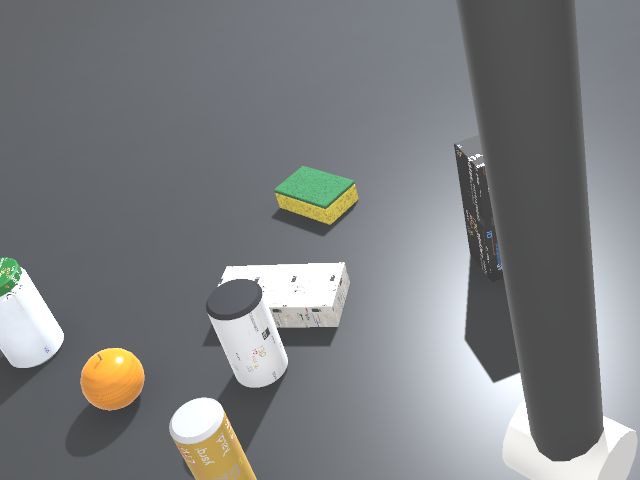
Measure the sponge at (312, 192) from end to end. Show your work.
Real span ≈ 11.6 cm
Opposite edges: (282, 182), (351, 205)
Apparent span = √((351 - 282)² + (205 - 182)²) = 73 px
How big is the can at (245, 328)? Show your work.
Real span ≈ 13.1 cm
Opposite edges: (227, 282), (268, 384)
Apparent span = √((268 - 227)² + (384 - 282)²) = 110 px
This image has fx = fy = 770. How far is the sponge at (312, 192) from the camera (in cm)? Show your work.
Depth = focal length · real span / apparent span = 770 · 11.6 / 73 = 122.4 cm
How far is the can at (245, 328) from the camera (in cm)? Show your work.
Depth = focal length · real span / apparent span = 770 · 13.1 / 110 = 91.7 cm
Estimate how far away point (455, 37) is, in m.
1.518
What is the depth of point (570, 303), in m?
0.461
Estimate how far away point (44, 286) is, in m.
1.178
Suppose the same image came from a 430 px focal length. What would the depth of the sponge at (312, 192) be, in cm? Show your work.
Depth = focal length · real span / apparent span = 430 · 11.6 / 73 = 68.3 cm
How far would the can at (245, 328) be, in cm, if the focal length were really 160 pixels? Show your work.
Depth = focal length · real span / apparent span = 160 · 13.1 / 110 = 19.1 cm
